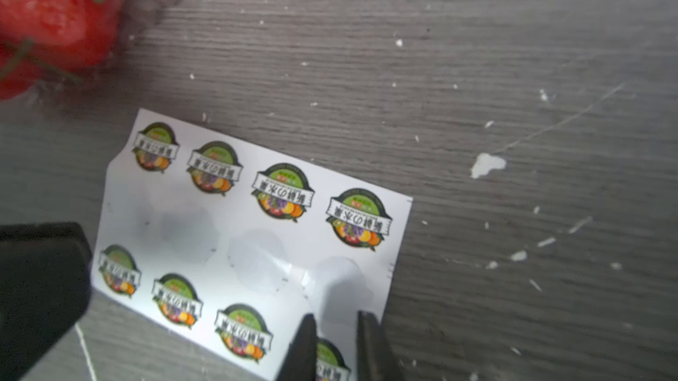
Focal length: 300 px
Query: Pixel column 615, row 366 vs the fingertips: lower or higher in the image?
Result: lower
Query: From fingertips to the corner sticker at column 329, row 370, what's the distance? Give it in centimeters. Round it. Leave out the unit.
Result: 2
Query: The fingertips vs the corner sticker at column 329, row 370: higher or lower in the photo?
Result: higher
